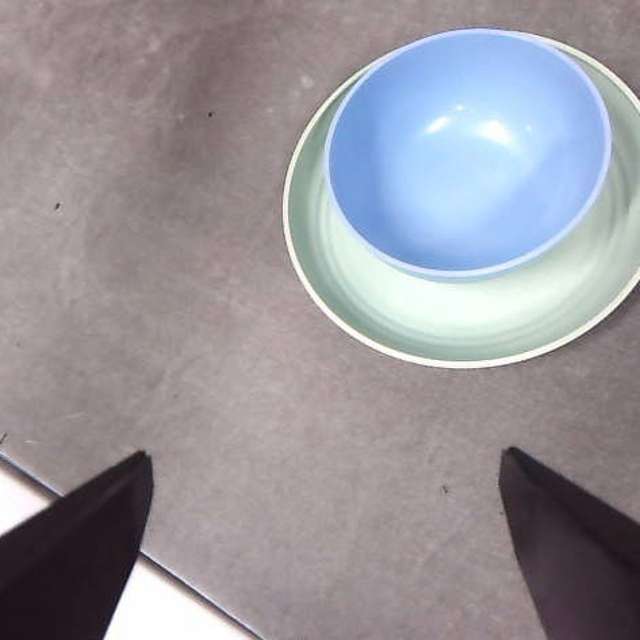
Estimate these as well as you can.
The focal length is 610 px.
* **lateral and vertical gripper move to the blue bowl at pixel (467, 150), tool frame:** right by 8 centimetres / up by 4 centimetres
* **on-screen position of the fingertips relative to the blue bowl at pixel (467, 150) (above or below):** below
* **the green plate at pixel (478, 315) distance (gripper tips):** 22 centimetres
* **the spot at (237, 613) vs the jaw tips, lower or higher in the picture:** lower
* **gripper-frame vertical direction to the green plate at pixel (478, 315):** down
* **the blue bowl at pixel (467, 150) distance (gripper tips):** 29 centimetres
